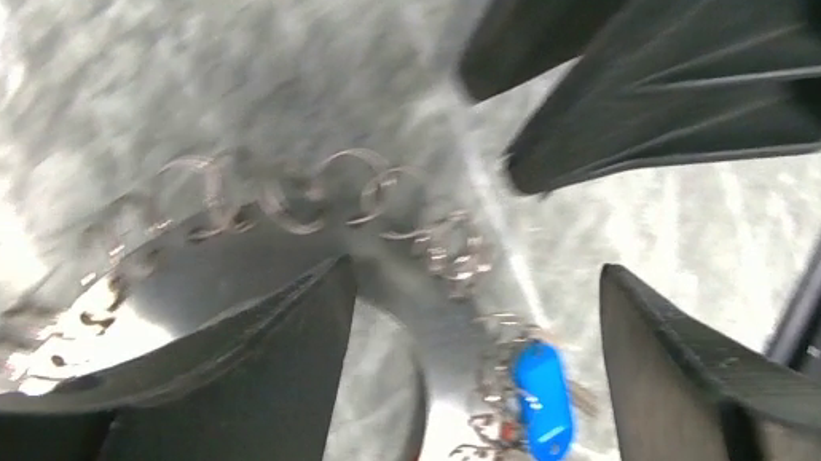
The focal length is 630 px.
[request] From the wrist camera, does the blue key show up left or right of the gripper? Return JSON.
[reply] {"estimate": "right"}
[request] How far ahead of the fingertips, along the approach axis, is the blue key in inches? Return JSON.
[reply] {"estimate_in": 0.7}
